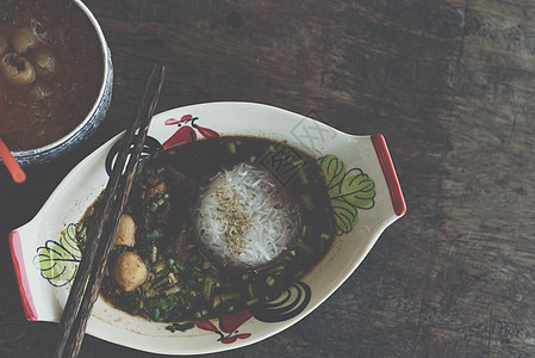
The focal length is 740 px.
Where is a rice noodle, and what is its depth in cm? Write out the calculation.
Pixel: (246, 217)
Endpoints: (218, 173), (273, 260)
Apparent size = √((273 − 218)² + (260 − 173)²) = 103 px
Physical size ≈ 7.4 cm
Distance = focal length × physical size / apparent size = 740 × 7.4 / 103 = 53.2 cm
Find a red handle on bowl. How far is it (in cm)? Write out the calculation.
Pixel: (390, 174)
Endpoints: (377, 135), (402, 215)
Apparent size = √((402 − 377)² + (215 − 135)²) = 84 px
Physical size ≈ 5.5 cm
Distance = focal length × physical size / apparent size = 740 × 5.5 / 84 = 48.5 cm
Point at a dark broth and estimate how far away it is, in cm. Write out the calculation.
Pixel: (179, 246)
Endpoints: (103, 284), (322, 177)
Apparent size = √((322 − 103)² + (284 − 177)²) = 244 px
Physical size ≈ 17.3 cm
Distance = focal length × physical size / apparent size = 740 × 17.3 / 244 = 52.5 cm
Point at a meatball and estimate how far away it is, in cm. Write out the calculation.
Pixel: (129, 271)
Endpoints: (129, 251), (129, 291)
Apparent size = 291 − 251 = 40 px
Physical size ≈ 2.8 cm
Distance = focal length × physical size / apparent size = 740 × 2.8 / 40 = 51.8 cm
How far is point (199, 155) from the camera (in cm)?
52.9
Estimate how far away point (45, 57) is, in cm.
45.7
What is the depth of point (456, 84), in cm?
56.4
